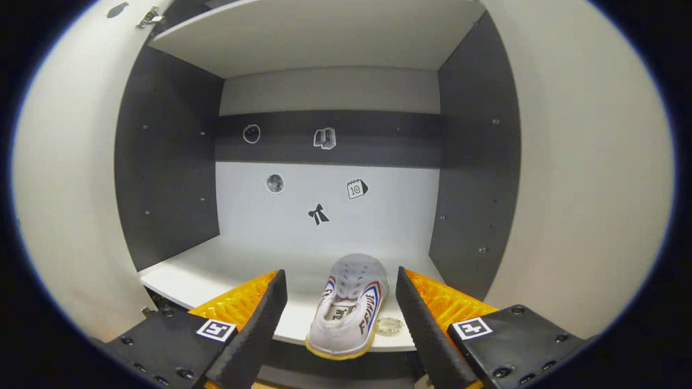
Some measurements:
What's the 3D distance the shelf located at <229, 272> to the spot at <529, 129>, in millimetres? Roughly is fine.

approx 448mm

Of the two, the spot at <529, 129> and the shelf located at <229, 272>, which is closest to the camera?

The spot at <529, 129>, by the look of it.

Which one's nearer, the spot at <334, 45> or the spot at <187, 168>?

The spot at <334, 45>, it seems.

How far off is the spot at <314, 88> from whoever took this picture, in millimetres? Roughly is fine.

It's roughly 390mm from the lens.

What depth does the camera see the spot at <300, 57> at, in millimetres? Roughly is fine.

Estimated at 332mm.

